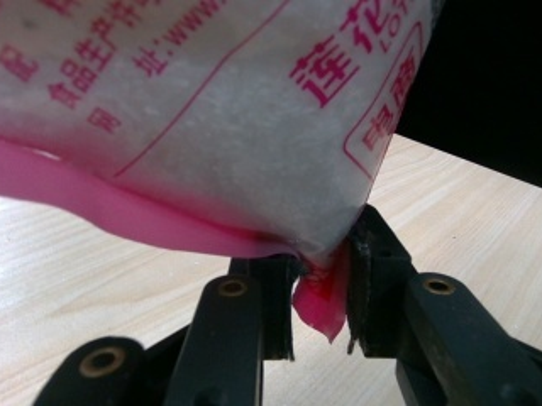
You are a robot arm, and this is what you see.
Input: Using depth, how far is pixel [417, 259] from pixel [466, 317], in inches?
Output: 6
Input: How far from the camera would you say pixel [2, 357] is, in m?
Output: 0.15
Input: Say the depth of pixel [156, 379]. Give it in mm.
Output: 62
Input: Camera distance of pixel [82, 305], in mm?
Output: 170
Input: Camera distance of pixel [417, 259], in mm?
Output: 214
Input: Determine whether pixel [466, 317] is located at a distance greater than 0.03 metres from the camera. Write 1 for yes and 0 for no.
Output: 1
